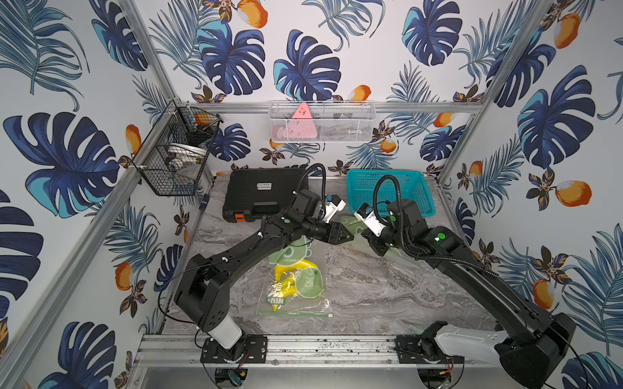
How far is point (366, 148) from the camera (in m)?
1.14
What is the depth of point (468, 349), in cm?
55.5
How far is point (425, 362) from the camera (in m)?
0.73
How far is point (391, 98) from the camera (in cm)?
94.0
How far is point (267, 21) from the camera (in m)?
0.74
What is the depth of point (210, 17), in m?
0.74
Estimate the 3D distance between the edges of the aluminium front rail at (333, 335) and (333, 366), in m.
0.08
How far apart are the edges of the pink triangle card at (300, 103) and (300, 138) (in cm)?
13.1
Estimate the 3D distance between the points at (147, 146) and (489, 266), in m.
1.29
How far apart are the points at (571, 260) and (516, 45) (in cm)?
67.3
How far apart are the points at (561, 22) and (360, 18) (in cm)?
54.9
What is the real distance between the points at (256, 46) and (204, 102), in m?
0.31
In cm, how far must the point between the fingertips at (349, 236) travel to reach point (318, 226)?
13.1
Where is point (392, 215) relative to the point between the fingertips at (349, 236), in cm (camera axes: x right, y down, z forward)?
7.2, -7.6, -19.6
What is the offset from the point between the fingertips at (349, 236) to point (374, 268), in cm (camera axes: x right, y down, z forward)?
12.2, 14.3, 16.6
